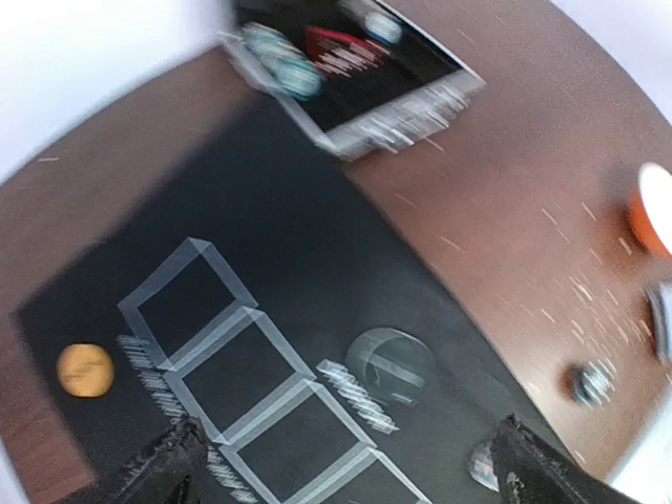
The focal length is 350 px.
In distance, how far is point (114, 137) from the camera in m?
0.324

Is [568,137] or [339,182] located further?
[568,137]

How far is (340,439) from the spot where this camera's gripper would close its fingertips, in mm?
189

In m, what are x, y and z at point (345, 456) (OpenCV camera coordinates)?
(0.000, 0.156, 0.256)

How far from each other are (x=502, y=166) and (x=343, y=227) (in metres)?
0.195

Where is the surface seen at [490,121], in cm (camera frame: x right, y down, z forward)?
(17.0, -16.5, 36.8)

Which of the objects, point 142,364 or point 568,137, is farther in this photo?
point 568,137

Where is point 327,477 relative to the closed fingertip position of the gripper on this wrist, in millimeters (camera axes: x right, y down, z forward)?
(-16, 121, 156)

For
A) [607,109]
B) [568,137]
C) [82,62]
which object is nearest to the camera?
[82,62]

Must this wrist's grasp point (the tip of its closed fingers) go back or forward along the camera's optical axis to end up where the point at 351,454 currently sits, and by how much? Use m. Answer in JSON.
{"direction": "forward", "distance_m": 0.164}

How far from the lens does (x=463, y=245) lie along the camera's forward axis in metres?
0.319

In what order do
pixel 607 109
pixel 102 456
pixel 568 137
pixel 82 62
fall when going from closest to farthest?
pixel 102 456 → pixel 82 62 → pixel 568 137 → pixel 607 109

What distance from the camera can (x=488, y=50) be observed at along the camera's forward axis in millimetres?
409

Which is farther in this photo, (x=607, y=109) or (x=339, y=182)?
(x=607, y=109)

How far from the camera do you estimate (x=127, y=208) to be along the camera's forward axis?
0.299 m

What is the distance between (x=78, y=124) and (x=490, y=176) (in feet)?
1.610

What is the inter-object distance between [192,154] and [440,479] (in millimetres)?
374

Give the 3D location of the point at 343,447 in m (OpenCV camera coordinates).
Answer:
(-0.002, 0.149, 0.258)

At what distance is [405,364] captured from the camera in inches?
10.95

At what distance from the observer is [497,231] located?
32.7 cm

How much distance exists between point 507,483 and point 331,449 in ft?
0.678

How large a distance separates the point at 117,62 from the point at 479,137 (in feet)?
1.450

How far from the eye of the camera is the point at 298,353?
0.903 feet

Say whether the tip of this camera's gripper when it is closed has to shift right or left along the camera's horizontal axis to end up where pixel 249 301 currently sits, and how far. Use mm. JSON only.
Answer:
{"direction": "left", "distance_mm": 81}

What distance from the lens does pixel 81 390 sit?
246mm

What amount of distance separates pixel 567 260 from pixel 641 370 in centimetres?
16.7

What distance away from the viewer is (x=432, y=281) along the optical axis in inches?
11.88
